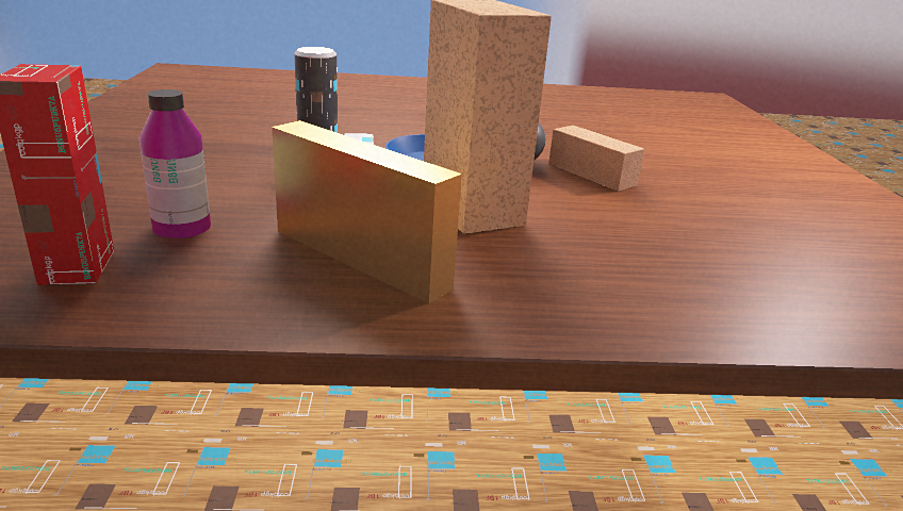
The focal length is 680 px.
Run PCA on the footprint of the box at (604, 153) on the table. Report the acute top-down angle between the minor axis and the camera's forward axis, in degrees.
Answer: 50
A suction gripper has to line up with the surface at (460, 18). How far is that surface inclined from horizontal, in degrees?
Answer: 90
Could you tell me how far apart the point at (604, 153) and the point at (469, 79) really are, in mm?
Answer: 273
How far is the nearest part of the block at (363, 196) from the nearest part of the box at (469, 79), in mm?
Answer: 99
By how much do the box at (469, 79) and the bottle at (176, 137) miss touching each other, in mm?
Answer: 240
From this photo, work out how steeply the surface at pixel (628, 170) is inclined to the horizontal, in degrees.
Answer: 90
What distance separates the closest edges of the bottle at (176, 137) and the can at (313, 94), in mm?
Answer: 222
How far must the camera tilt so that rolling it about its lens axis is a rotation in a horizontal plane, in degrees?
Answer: 63
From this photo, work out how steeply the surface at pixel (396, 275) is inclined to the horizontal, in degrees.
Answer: 90
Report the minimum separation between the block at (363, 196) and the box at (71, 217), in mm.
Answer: 150
